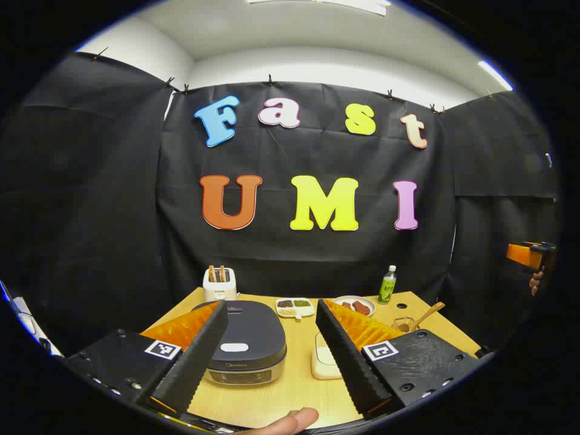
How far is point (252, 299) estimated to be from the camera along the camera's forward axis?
2.566 ft

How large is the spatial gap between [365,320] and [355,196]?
906 mm

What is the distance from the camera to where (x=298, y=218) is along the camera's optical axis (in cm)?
92.0

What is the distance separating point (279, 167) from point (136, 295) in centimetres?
103.6

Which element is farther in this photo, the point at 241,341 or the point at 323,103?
the point at 323,103

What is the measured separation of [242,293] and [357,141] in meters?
1.105

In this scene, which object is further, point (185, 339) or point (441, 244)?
point (441, 244)

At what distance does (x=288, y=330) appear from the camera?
0.554 m

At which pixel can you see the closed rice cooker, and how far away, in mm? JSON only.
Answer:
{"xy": [247, 350], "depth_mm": 248}

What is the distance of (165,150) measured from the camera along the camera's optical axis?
0.863 meters

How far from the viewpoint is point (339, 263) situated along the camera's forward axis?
3.011 feet

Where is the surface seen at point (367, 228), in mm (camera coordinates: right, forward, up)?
(395, 930, -61)

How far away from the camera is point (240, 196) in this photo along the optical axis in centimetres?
90.7

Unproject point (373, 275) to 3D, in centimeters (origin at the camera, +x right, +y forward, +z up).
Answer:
(45.2, 92.8, -35.4)

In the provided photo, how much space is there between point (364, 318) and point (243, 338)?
0.284m

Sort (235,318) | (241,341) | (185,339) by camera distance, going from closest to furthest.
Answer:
(185,339) < (241,341) < (235,318)

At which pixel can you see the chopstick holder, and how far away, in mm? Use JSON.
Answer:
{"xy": [219, 284], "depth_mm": 596}

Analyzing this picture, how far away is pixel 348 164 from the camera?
37.15 inches

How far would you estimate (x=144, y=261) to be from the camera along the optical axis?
2.370 ft
